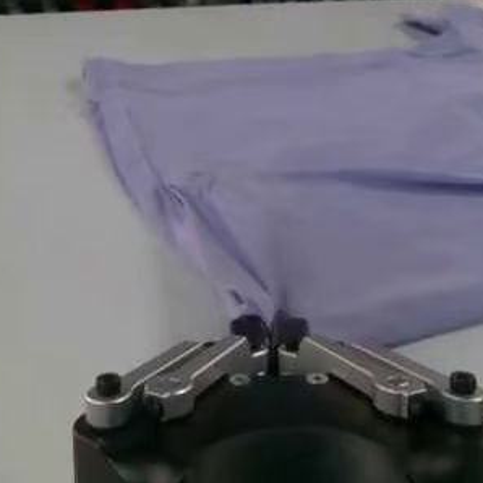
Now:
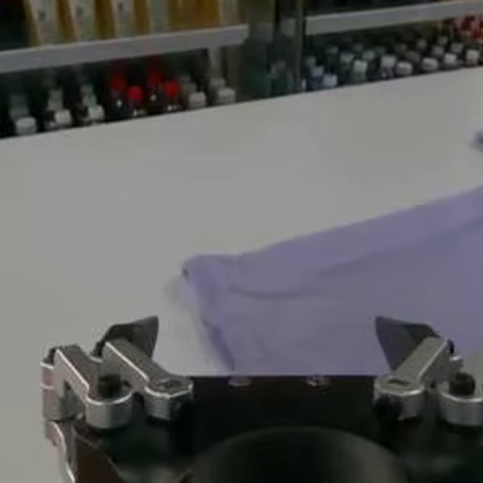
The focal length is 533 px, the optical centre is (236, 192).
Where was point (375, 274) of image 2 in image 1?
[293, 164]
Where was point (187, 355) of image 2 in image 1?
[60, 224]
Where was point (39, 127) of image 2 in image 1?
out of view
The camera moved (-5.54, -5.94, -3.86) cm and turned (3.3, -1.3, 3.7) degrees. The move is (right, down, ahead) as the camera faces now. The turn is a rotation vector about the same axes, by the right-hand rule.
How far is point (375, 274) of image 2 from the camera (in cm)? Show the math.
In image 1: (293, 164)
Lens distortion: small
Without the rotation = (293, 164) rotated by (-3.3, 1.3, -3.7) degrees = (304, 191)
Shift in y = 191 - 274 = -83 px
Pixels from centre = 191 - 192 = -1 px
Depth = (focal length * move down - pixels from centre * move ahead) / shift = (533 * (-5.94) - (-1) * (-3.86)) / (-83) = (-3166.02 - 3.86) / (-83) = -3169.88 / (-83) = 38.2 cm
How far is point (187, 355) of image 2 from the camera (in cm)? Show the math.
In image 1: (60, 224)
Lens distortion: small
Without the rotation = (60, 224) rotated by (-3.3, 1.3, -3.7) degrees = (76, 266)
Shift in x = 76 - 187 = -111 px
Pixels from centre = 76 - 236 = -160 px
Depth = (focal length * move right - pixels from centre * move ahead) / shift = (533 * (-5.54) - (-160) * (-3.86)) / (-111) = (-2952.82 - 617.6) / (-111) = -3570.42 / (-111) = 32.2 cm
